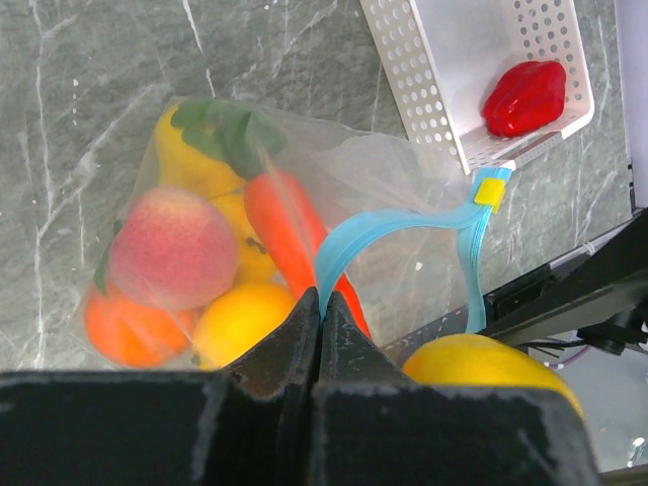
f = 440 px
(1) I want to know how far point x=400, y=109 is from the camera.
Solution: Approx. 0.460 meters.
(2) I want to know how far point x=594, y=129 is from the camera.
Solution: Approx. 0.615 meters.
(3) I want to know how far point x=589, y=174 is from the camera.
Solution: Approx. 0.620 meters.
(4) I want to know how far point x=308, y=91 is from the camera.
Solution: Approx. 0.422 meters.
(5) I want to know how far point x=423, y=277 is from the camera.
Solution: Approx. 0.505 meters.
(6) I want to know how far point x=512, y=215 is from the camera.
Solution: Approx. 0.559 meters.
